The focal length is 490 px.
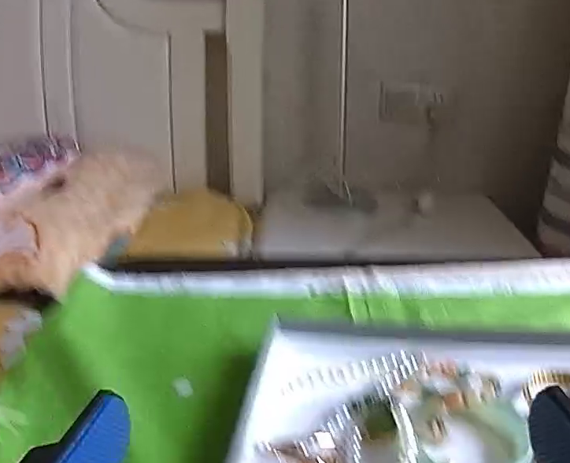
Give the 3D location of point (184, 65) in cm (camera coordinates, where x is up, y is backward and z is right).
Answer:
(36.0, -99.9, -22.2)

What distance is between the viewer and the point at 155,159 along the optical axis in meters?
1.083

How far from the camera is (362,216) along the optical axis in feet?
3.155

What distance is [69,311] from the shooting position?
1.186 feet

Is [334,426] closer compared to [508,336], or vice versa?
[334,426]

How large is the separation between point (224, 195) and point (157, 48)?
362 mm

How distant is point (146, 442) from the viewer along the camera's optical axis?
254 millimetres

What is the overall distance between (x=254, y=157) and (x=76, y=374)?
0.813 m

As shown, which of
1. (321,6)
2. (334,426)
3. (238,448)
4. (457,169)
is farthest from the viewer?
(457,169)

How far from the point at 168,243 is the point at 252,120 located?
1.120ft

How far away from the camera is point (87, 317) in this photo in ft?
1.186

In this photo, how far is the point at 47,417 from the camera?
0.269 metres

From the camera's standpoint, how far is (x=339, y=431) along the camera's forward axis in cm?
26.4

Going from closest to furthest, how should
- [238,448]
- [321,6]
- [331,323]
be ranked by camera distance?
[238,448] < [331,323] < [321,6]

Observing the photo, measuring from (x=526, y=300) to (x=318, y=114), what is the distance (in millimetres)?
753

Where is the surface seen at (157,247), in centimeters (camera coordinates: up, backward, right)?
(-2.7, -85.2, -22.9)

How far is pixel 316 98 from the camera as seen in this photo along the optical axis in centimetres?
104.7

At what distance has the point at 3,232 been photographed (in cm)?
73.1

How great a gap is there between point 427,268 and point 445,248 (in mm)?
400

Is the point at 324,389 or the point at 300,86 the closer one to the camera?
the point at 324,389

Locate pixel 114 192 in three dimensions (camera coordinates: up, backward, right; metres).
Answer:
(0.078, -0.908, -0.334)

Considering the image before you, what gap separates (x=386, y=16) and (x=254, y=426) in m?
0.950

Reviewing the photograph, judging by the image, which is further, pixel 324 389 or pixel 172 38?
pixel 172 38
